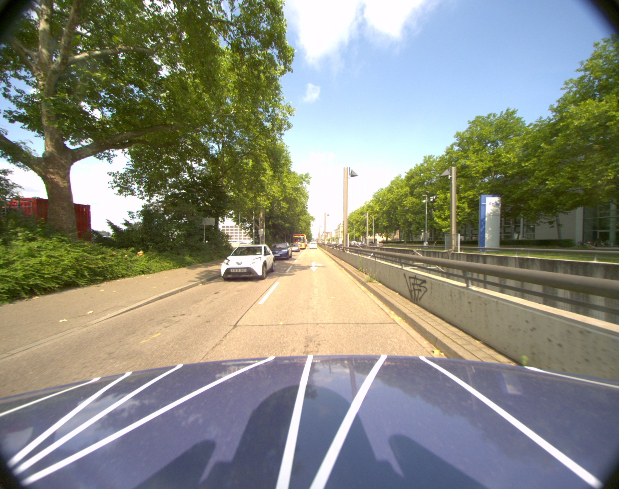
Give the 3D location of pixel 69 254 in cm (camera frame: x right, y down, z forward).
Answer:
(-785, 25, 708)

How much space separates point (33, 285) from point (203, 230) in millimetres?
10075

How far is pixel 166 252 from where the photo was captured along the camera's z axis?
1259 cm

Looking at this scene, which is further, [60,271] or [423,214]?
[423,214]

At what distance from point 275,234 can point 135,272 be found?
36.3 meters

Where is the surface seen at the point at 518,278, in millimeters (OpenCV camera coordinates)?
(10028, 1526, 10480)

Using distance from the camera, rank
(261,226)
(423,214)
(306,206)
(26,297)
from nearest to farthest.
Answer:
(26,297), (261,226), (423,214), (306,206)

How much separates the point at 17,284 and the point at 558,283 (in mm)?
17688

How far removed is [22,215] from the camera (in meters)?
12.5

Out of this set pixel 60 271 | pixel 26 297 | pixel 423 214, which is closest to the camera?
pixel 26 297

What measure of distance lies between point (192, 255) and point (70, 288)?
8095 millimetres

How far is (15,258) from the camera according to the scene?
572 cm

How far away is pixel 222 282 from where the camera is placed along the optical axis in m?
8.82

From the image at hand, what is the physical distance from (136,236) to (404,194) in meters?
41.8

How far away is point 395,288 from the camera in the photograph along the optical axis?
5654mm

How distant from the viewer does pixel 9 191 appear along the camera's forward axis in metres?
6.07

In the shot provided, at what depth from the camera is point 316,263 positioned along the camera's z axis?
57.0 ft

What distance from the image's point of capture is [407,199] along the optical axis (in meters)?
41.8

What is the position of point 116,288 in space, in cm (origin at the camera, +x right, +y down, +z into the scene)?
(-664, 142, 742)

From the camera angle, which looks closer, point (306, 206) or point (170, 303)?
point (170, 303)

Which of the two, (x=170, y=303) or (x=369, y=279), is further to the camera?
(x=369, y=279)

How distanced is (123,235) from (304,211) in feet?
183

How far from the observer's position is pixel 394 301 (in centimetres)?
536
